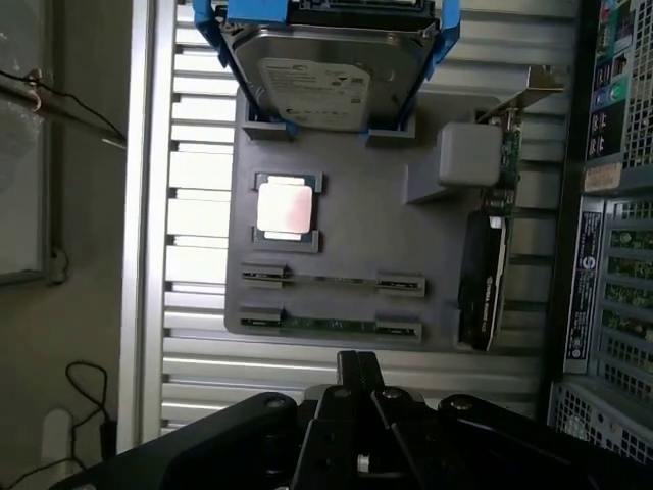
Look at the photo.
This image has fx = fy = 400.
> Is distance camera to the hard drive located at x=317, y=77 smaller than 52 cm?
yes
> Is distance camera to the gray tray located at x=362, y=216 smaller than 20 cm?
no
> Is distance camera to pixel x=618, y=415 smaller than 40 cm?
yes
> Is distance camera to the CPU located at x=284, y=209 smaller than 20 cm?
no
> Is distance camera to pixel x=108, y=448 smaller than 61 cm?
no
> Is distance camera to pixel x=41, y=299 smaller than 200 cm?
yes
